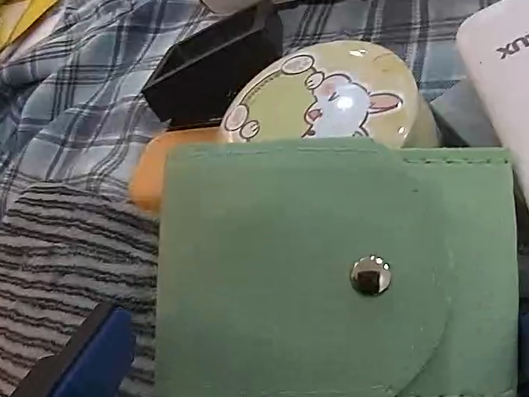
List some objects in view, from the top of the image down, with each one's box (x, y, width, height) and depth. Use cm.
round rabbit tin: [221, 41, 217, 107]; 14.3 cm
orange object: [129, 126, 91, 86]; 20.2 cm

